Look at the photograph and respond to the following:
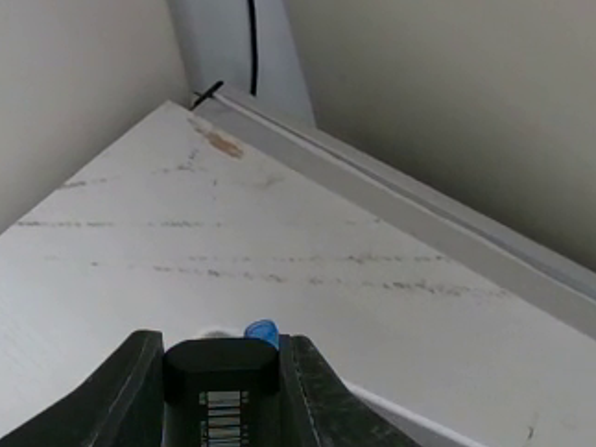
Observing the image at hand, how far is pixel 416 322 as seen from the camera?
0.366 m

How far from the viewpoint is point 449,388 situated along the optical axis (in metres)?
0.343

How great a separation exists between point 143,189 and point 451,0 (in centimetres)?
20.0

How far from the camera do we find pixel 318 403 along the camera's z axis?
0.100 metres

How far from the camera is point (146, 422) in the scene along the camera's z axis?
110mm

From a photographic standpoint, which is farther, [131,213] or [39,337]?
[131,213]

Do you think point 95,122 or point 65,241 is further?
point 95,122

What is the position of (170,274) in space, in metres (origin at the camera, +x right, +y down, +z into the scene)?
(-0.070, 0.028, 0.389)

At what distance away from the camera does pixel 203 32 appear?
2.038 ft

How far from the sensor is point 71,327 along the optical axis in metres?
0.368

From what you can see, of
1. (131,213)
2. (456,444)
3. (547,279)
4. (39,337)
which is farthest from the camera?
(131,213)

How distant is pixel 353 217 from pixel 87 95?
7.08 inches

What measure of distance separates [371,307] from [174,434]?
0.805 ft

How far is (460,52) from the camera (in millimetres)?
410

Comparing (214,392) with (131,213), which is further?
(131,213)

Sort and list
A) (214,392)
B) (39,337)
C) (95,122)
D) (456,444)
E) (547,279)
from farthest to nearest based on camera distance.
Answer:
(95,122) > (547,279) > (39,337) > (456,444) > (214,392)

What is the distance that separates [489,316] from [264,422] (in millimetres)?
253

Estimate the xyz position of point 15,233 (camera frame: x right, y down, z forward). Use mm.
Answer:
(-164, 6, 410)

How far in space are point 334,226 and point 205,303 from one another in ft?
0.280

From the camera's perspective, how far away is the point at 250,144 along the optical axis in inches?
17.95

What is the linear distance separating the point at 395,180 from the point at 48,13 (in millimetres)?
222

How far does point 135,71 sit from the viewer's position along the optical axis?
0.466 metres

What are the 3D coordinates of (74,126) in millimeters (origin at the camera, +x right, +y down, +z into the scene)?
(-138, -60, 442)
